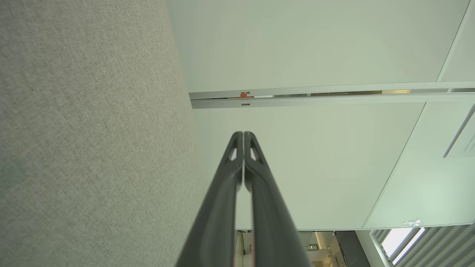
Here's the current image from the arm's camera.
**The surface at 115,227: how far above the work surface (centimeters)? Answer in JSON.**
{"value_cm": 0.0}

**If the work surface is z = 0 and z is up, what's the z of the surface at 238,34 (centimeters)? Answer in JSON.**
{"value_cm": 9.1}

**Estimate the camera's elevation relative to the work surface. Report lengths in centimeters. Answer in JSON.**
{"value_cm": 15.1}

